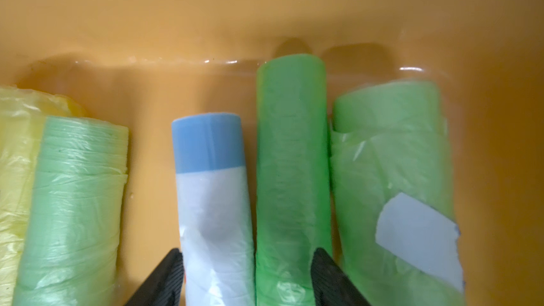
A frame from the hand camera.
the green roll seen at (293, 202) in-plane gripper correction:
Right by 2.3 cm, up by 1.4 cm
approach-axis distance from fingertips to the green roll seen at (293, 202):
2.3 cm
